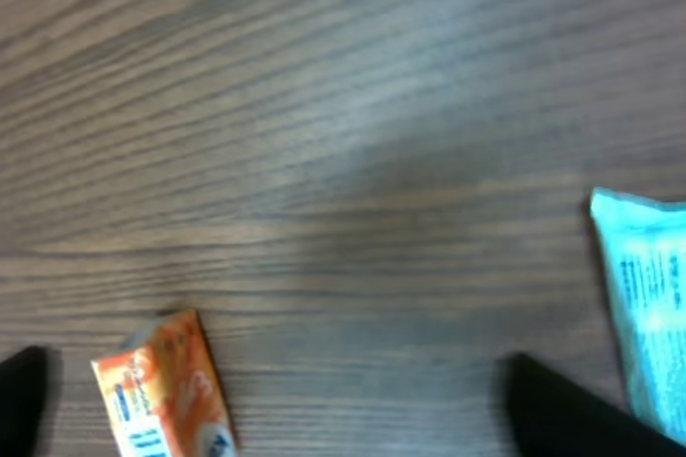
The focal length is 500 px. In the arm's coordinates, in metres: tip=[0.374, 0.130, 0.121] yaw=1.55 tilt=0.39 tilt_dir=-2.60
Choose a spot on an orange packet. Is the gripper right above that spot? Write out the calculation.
Orange packet: at (158, 383)
Going straight down, the gripper lands at: (344, 244)
Offset right in the picture: about -0.065 m
Offset up in the picture: about -0.048 m
Picture right, in the arm's axes = (cos(yaw), sin(yaw)) = (cos(1.55), sin(1.55)) = (0.021, 1.000)
Picture up, in the arm's axes = (-sin(yaw), cos(yaw)) = (-1.000, 0.021)
Move = offset right * picture right + offset up * picture up = -0.065 * (0.021, 1.000) + (-0.048) * (-1.000, 0.021) = (0.047, -0.066) m
Target = tip + move = (0.374, 0.130) + (0.047, -0.066) = (0.421, 0.064) m
Length of the move = sqrt(0.047^2 + (-0.066)^2) = 0.081 m
Lined up (within 0.02 m)? 0.081 >= 0.02, so no
